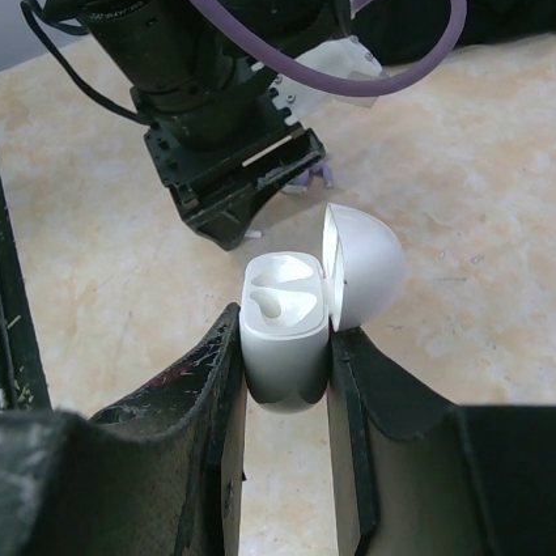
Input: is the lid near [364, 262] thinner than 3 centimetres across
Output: yes
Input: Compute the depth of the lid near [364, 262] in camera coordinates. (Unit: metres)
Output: about 0.117 metres
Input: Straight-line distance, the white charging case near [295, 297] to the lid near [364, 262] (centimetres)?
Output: about 2.1 centimetres
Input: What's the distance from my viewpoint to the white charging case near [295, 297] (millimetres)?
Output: about 127 millimetres
